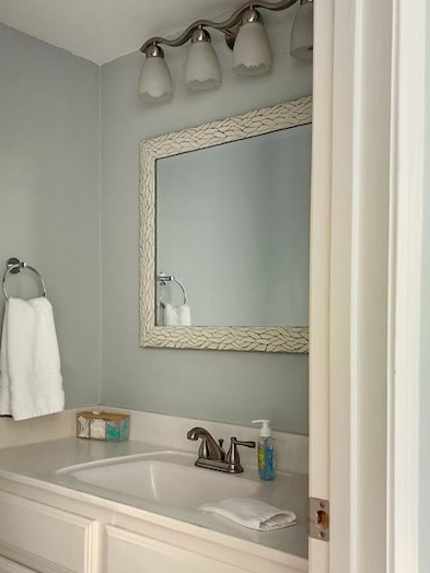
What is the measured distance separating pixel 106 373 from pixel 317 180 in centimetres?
148

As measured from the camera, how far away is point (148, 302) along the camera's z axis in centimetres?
211

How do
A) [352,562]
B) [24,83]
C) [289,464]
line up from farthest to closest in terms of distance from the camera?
[24,83] → [289,464] → [352,562]

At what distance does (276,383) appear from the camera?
1.79 m

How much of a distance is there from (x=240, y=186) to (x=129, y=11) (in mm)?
636

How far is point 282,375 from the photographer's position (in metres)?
1.78

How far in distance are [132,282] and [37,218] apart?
38 cm

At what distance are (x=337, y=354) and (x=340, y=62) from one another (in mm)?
421

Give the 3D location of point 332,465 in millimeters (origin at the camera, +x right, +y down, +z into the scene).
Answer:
(173, 265, 925)

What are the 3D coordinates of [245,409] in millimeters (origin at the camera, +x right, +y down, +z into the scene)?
(90, 365, 1853)

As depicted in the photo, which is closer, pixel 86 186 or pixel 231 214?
pixel 231 214

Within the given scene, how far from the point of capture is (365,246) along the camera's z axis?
915 millimetres

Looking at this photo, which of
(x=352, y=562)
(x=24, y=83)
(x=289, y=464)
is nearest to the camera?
(x=352, y=562)

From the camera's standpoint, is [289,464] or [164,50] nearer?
[289,464]

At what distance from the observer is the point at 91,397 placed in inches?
88.4

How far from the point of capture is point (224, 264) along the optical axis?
6.32ft

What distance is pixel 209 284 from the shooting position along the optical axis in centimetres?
196

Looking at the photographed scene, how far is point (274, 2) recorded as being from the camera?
1.87 metres

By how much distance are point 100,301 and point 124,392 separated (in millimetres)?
349

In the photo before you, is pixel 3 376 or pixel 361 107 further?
pixel 3 376

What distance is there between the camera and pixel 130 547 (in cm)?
135

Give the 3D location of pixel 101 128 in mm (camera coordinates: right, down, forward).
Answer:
(-416, -572, 2335)

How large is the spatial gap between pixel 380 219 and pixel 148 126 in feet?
4.67
